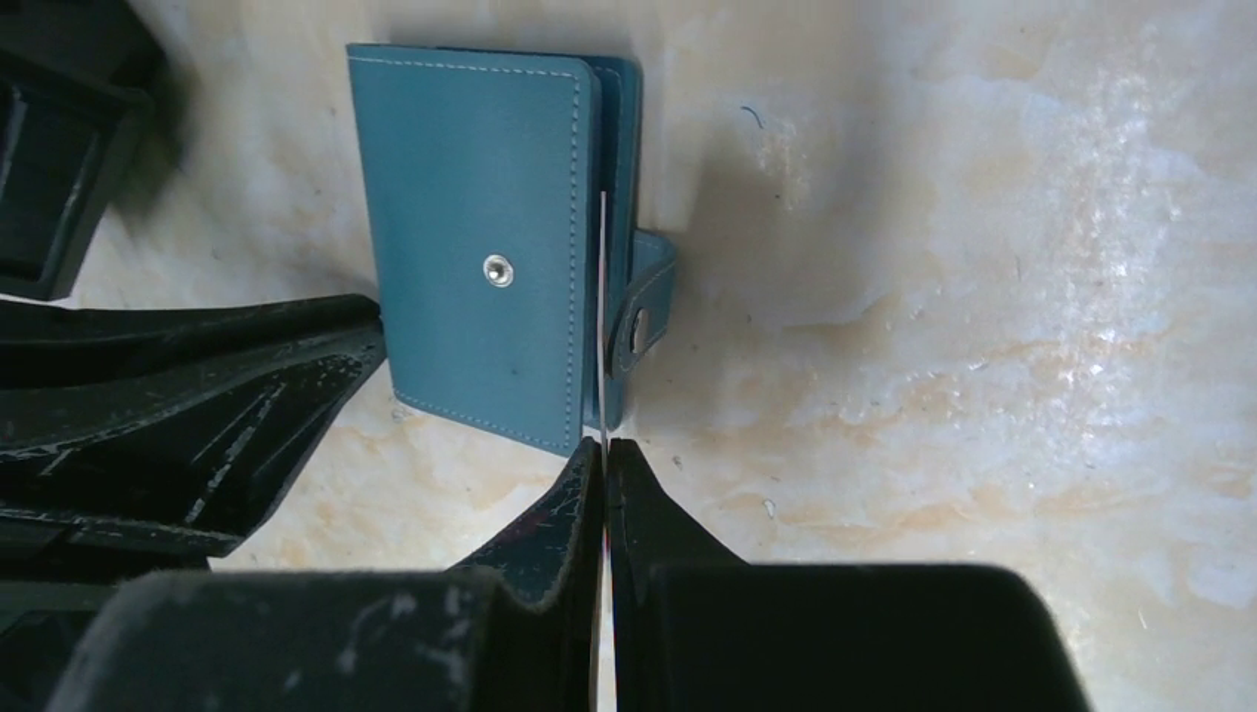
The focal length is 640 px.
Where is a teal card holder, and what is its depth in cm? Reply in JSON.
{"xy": [500, 132], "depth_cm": 15.2}
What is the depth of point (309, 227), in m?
0.219
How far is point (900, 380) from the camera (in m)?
0.158
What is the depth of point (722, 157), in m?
0.154
